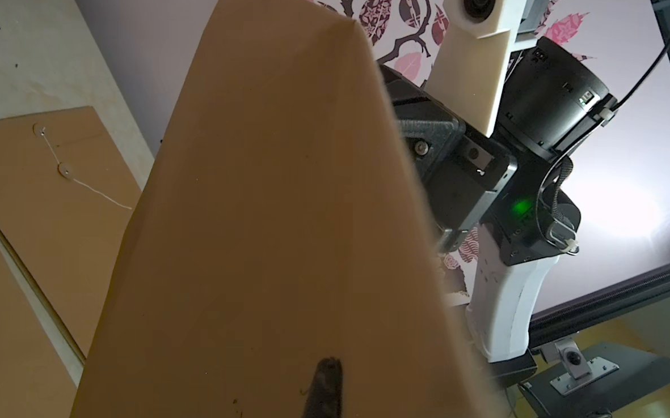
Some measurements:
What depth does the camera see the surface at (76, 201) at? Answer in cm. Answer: 51.3 centimeters
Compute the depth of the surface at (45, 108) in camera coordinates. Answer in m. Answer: 0.515 meters
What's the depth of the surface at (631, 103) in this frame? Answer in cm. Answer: 67.9 centimeters
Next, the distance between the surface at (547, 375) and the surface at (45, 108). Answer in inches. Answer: 40.3 inches
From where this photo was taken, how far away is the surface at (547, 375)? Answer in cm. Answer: 85.0 centimeters
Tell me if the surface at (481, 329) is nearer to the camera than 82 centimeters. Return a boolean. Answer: true
